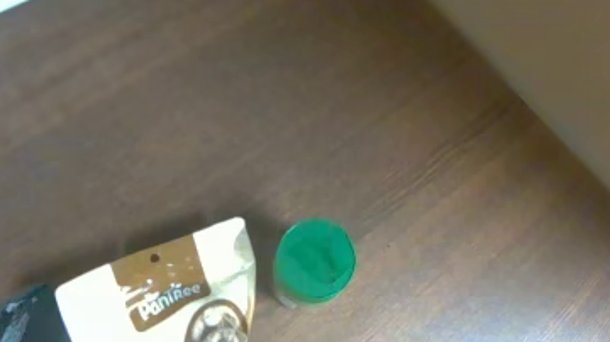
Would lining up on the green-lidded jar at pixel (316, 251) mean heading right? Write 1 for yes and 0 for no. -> 0
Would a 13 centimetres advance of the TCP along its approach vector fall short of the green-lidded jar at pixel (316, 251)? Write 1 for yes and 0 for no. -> 1
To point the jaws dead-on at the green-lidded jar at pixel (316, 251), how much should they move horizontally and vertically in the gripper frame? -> left: 3.1 centimetres, down: 22.2 centimetres
